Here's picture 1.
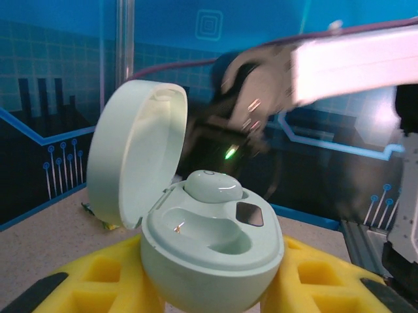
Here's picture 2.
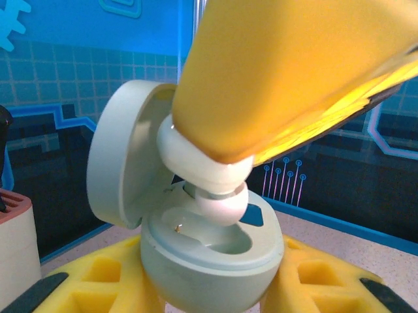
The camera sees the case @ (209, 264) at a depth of 2.2 in.
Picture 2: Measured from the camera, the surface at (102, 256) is 2.8 in away.
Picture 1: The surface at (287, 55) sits 8.3 in from the camera.
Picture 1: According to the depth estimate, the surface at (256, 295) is 2.5 in from the camera.
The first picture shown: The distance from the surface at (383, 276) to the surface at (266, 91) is 21.5 in.
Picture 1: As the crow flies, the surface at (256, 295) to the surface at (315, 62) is 8.4 in.
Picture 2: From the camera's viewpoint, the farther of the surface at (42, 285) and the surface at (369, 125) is the surface at (369, 125).
